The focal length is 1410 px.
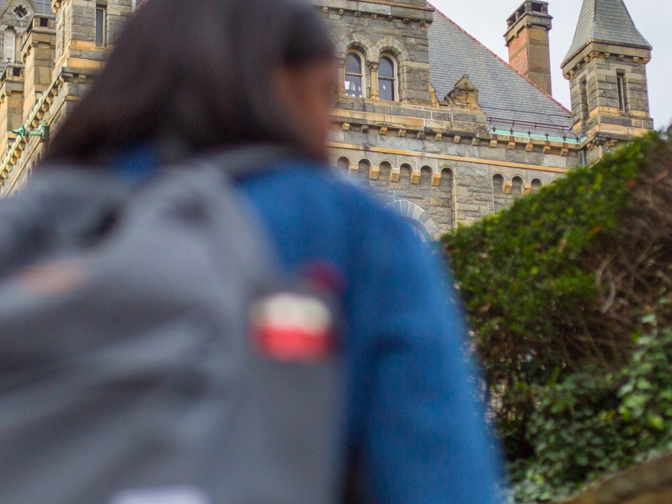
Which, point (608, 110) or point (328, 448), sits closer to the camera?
point (328, 448)

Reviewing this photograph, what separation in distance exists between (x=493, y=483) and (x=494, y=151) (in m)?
32.2

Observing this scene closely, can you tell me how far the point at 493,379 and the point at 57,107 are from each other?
23.7 meters

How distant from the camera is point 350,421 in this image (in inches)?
70.6

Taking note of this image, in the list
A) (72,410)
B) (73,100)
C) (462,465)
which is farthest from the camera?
(73,100)

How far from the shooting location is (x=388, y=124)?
106 ft

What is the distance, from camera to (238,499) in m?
1.46

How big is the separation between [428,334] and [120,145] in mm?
519

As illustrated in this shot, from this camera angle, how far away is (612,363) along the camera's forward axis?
11.1 metres

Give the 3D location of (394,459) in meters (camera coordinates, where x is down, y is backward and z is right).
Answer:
(0.26, -1.74, 0.07)

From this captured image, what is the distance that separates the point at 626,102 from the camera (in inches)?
1400

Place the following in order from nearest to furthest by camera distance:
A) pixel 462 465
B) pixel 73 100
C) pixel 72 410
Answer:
pixel 72 410, pixel 462 465, pixel 73 100

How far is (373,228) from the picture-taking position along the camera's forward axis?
5.93 feet

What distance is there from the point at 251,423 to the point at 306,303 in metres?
0.17

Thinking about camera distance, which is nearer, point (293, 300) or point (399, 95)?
point (293, 300)

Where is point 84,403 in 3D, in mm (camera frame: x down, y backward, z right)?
(155, -1438, -258)

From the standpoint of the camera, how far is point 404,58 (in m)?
32.8

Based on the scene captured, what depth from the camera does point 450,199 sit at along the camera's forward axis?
108 ft

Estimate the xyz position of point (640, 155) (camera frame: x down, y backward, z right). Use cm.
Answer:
(-79, -1151, 249)

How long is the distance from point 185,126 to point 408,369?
0.45 metres

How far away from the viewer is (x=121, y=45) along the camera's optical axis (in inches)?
78.8

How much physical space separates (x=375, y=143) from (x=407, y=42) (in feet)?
8.78

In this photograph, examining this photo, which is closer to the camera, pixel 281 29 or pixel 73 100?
pixel 281 29
